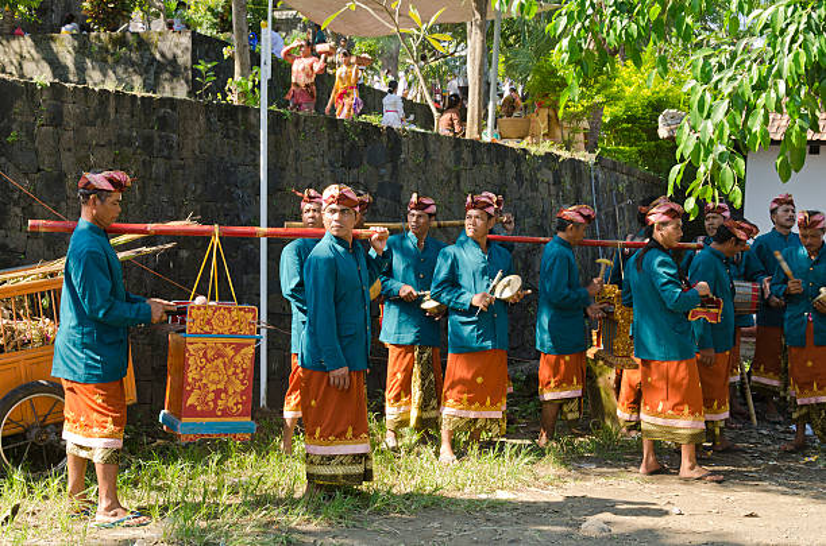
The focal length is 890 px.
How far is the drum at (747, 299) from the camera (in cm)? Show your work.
Opposite edges: (747, 281), (747, 314)
Physical span ~ 29.5 cm
Span in the image = 314 - 281 = 33 px
Depth = focal length * physical span / span in the image = 890 * 29.5 / 33 = 795.6 cm
